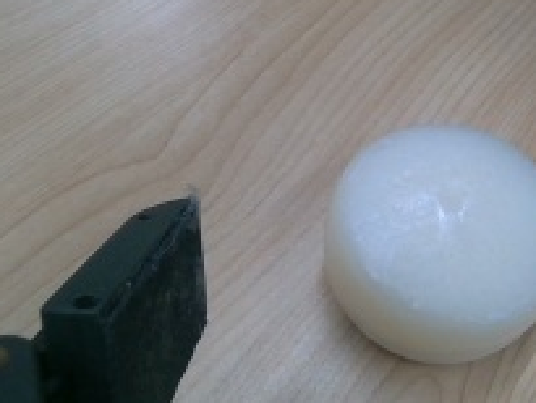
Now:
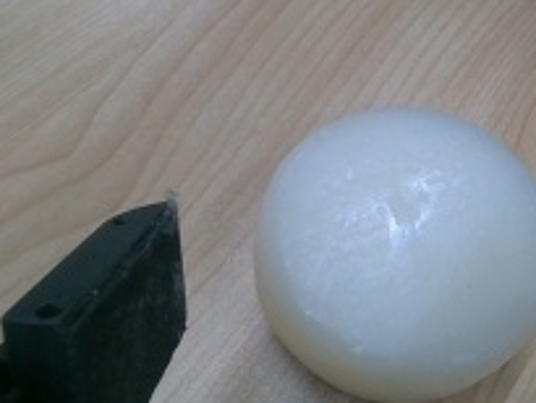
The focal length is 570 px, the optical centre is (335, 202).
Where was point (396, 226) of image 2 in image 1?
[443, 214]
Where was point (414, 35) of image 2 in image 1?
[447, 71]
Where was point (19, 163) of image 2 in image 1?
[115, 161]
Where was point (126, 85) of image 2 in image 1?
[205, 101]
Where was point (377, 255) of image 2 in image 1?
[430, 234]
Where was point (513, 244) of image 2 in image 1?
out of view
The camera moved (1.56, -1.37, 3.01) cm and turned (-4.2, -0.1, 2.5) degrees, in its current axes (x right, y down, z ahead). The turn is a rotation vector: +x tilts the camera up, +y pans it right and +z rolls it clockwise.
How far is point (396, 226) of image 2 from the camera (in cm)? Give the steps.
In image 1: (443, 214)
Lens distortion: small
Corrected for the turn = (443, 214) rotated by (4.2, 0.1, -2.5) degrees = (444, 167)
Parallax in y = 167 - 226 = -59 px
Pixels from centre = 167 - 202 = -35 px
Depth = (focal length * move down - pixels from centre * move ahead) / parallax = (570 * (-1.37) - (-35) * 3.01) / (-59) = (-780.9 - (-105.35)) / (-59) = -675.55 / (-59) = 11.4 cm
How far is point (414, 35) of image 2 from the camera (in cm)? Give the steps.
In image 1: (447, 71)
Lens distortion: small
Corrected for the turn = (447, 71) rotated by (4.2, 0.1, -2.5) degrees = (443, 21)
Parallax in x = 443 - 414 = 29 px
Pixels from centre = 443 - 335 = 108 px
Depth = (focal length * move right - pixels from centre * move ahead) / parallax = (570 * 1.56 - 108 * 3.01) / 29 = (889.2 - 325.08) / 29 = 564.12 / 29 = 19.5 cm
